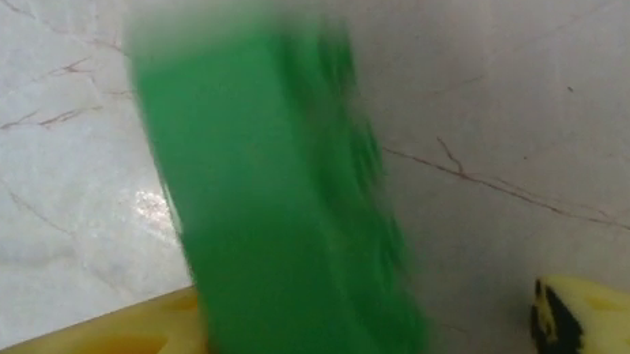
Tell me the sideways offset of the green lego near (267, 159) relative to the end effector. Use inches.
0.6 in left
